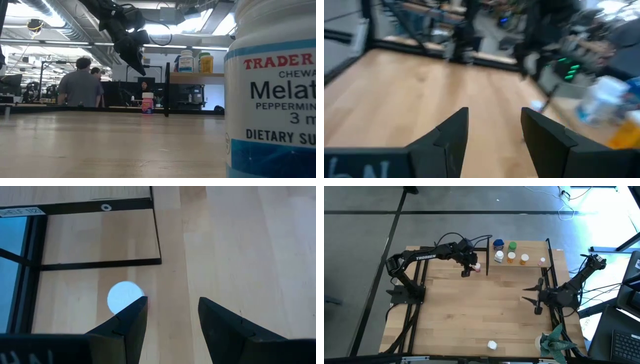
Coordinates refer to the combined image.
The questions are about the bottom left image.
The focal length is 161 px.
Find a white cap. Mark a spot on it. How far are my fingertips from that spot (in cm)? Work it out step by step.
Where the fingertips would meet: at (174, 304), depth ≈ 11.0 cm
White cap: at (125, 296), depth ≈ 16.7 cm
Forward = object depth − fingertip depth = 16.7 − 11.0 = 5.7 cm
Right of the fingertips ≈ -4.6 cm
Down from the fingertips ≈ 0.2 cm
Distance = √(forward² + right² + down²) = √(5.7² + (-4.6)² + 0.2²) = 7.3 cm
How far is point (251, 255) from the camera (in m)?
0.257
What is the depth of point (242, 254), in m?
0.258
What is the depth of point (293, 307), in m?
0.237
